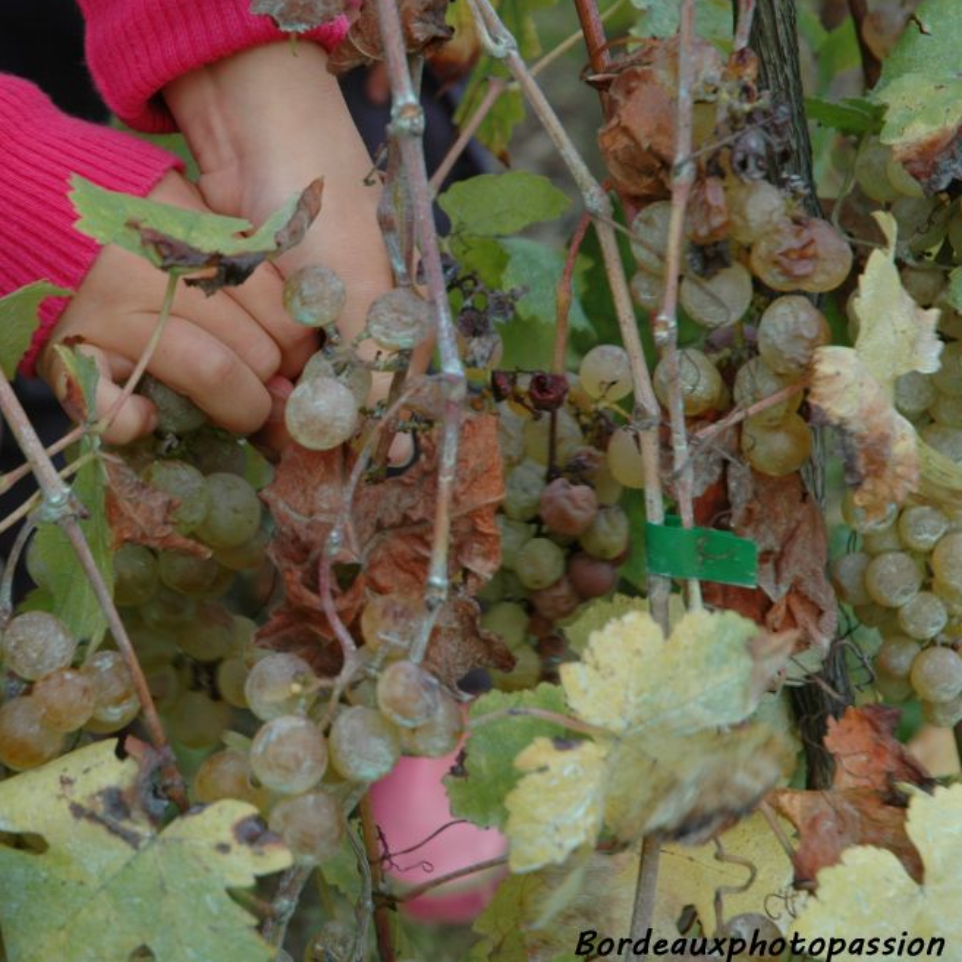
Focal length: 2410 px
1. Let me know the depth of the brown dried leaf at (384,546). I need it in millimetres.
Approx. 690 mm
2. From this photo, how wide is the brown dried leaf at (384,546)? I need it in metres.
Approx. 0.064 m
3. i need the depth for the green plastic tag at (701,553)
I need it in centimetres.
Approx. 66.9 cm
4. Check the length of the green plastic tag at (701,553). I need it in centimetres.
Approx. 3.2 cm
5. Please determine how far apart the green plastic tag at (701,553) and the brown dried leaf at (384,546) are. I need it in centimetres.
Approx. 8.9 cm
